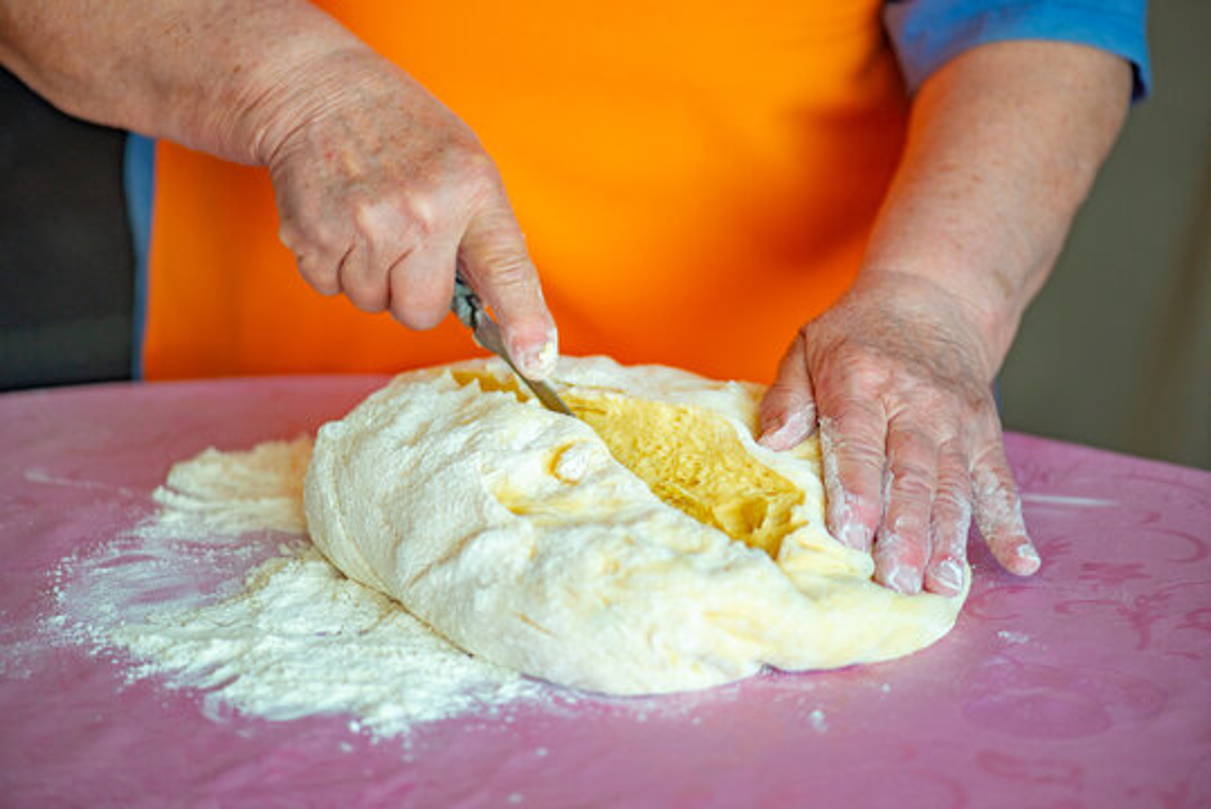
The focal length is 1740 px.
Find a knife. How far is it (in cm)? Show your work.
Position in the image: (497, 342)
Endpoints: (454, 275), (571, 416)
Size in the image = sqrt((571 - 454)^2 + (416 - 275)^2) = 183 px
Actual size ≈ 9.3 cm
Depth = focal length * actual size / size in the image = 1740 * 9.3 / 183 = 88.4 cm
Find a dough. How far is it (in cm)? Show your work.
Position in the image: (601, 529)
Endpoints: (313, 461), (955, 614)
Size in the image = sqrt((955 - 313)^2 + (614 - 461)^2) = 660 px
Actual size ≈ 30.2 cm
Depth = focal length * actual size / size in the image = 1740 * 30.2 / 660 = 79.6 cm
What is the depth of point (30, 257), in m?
1.27
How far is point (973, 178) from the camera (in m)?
1.01
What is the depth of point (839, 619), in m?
0.75
